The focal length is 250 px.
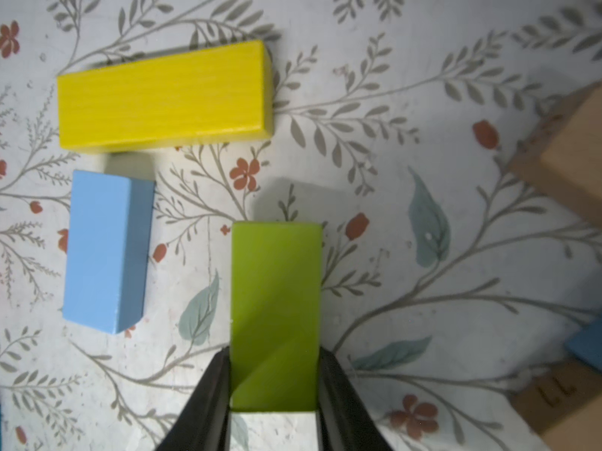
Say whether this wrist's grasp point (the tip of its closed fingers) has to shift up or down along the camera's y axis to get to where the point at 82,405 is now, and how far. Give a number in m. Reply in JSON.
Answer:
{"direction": "down", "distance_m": 0.035}

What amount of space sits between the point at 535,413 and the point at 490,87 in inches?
3.83

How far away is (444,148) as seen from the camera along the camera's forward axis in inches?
3.65

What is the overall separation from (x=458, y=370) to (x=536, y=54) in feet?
0.332

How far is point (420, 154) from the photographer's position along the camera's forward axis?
0.094m

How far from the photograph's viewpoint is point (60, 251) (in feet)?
0.376

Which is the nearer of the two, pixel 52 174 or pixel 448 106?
pixel 448 106

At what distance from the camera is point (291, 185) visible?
9.9cm

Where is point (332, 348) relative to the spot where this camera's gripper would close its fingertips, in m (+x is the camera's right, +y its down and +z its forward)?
(0.020, -0.004, 0.005)

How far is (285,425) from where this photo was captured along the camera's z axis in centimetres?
10.5

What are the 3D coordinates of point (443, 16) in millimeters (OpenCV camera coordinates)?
(48, -67, 90)

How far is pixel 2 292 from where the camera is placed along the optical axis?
0.396 feet

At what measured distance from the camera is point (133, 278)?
101 mm

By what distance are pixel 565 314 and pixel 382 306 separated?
56 millimetres

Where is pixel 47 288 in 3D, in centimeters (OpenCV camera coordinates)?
(-12.9, 3.0, 11.7)

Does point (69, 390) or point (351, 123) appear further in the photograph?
point (69, 390)

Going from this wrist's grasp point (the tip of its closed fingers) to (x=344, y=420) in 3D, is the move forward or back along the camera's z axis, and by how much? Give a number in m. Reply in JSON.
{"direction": "back", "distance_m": 0.031}

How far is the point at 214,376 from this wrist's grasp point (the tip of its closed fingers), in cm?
2.7

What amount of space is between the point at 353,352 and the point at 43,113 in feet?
0.581

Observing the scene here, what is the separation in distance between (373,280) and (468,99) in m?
0.067

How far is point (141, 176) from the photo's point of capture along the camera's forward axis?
10.7 cm

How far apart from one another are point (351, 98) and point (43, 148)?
0.148 metres

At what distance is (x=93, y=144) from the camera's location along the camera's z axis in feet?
0.311

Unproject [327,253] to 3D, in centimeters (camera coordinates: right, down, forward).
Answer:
(0.9, 1.0, 9.9)
